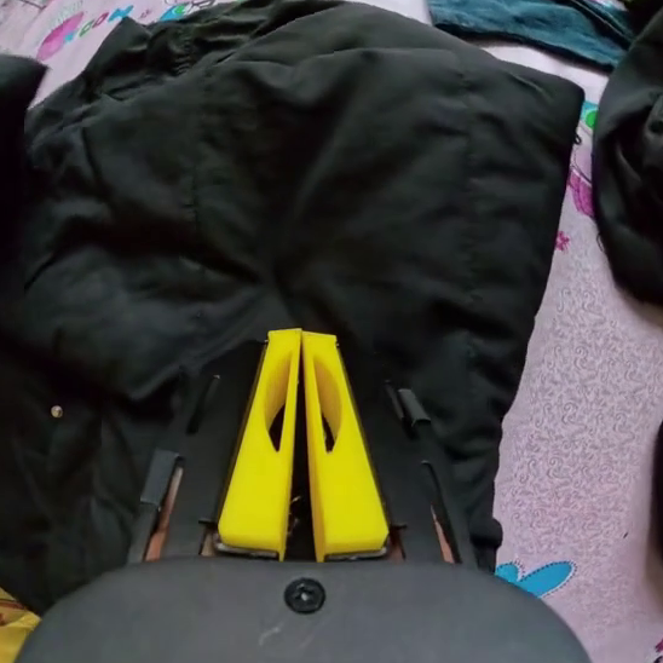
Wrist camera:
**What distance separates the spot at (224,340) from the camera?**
Close to 20.3 cm.

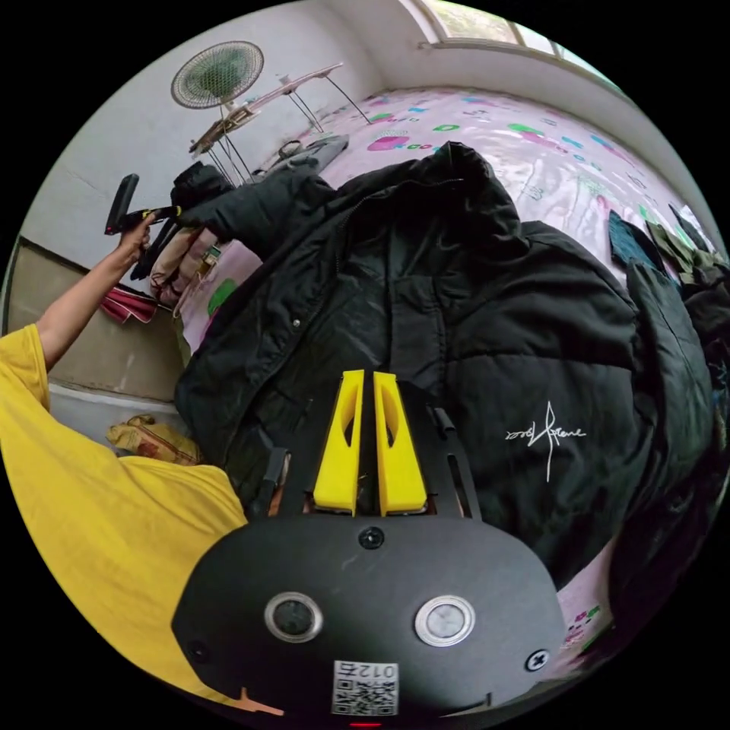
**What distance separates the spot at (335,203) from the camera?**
Close to 36.9 cm.

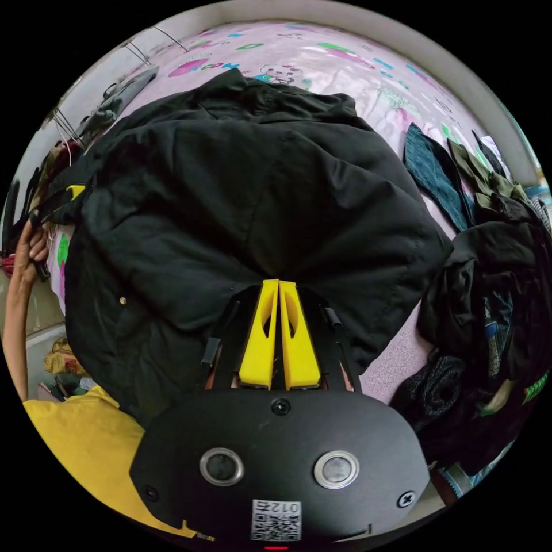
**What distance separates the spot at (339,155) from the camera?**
Close to 14.3 cm.

